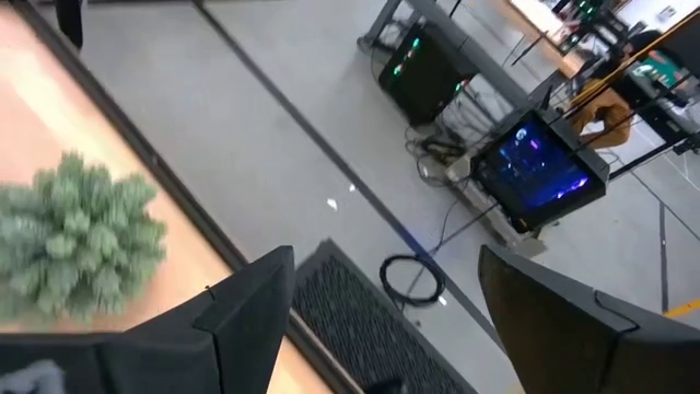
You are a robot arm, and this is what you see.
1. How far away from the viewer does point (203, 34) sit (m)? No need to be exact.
1.9 m
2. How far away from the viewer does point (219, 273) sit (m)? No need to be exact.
0.5 m
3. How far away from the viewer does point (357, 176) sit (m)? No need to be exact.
1.9 m
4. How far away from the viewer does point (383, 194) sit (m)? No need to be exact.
1.9 m
